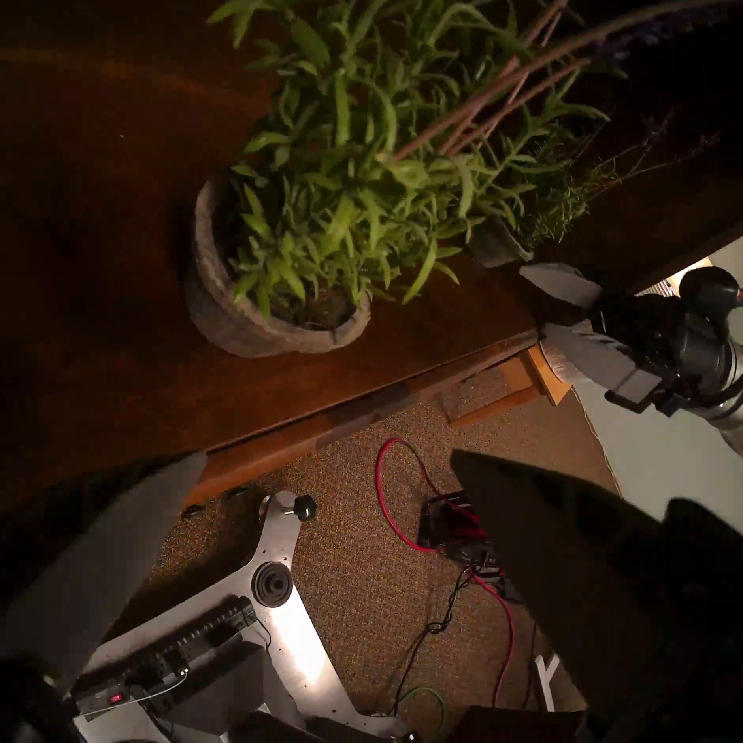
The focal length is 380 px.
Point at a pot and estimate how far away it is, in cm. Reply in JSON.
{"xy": [492, 243], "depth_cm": 46.3}
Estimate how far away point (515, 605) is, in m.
1.43
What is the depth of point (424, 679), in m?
1.03
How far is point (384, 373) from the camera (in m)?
0.28
